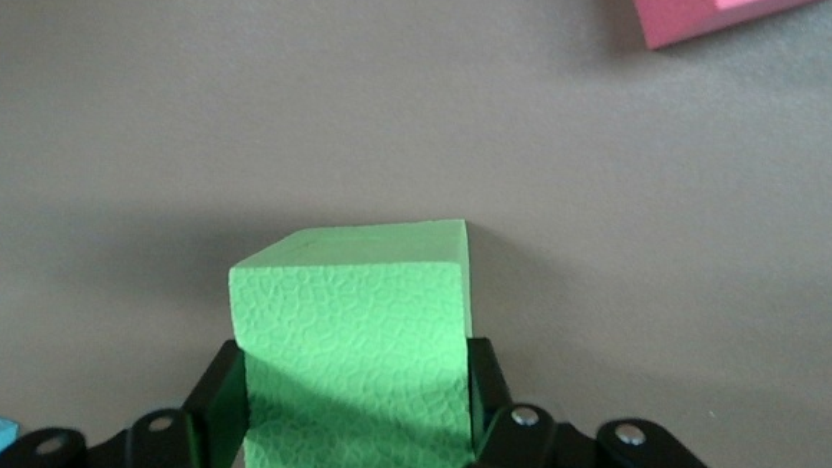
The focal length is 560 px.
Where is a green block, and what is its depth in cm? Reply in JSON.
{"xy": [352, 317], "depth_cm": 13.1}
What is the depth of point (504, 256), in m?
0.187
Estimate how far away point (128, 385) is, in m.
0.219
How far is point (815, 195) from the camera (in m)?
0.167
